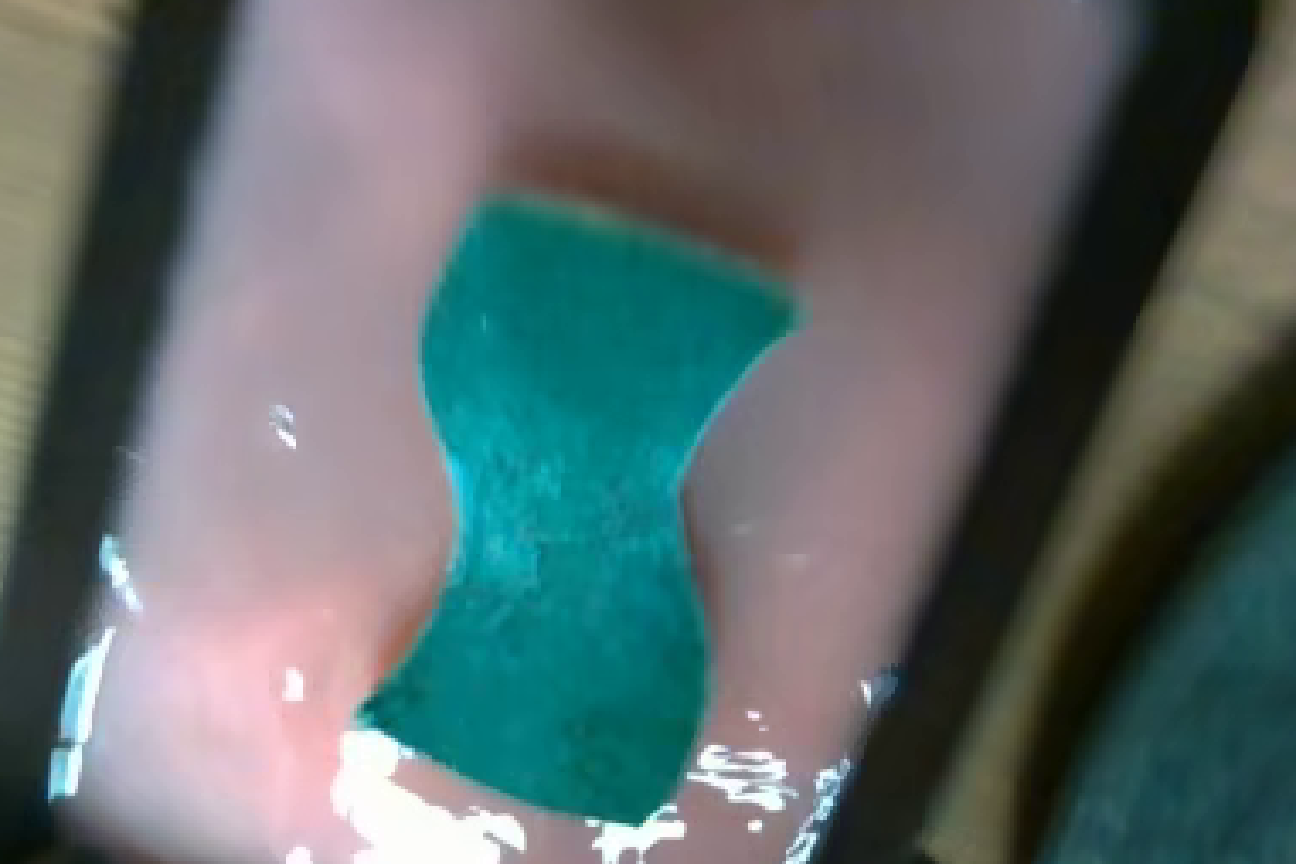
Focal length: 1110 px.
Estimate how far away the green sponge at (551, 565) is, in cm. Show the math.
Physical size ≈ 11.3 cm
Endpoints: (500, 792), (630, 225)
Size in pixels = √((630 - 500)² + (792 - 225)²) = 582 px
Depth = focal length · physical size / size in pixels = 1110 · 11.3 / 582 = 21.6 cm
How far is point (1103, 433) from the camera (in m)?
0.23
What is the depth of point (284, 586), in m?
0.25
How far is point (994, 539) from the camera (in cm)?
23.1
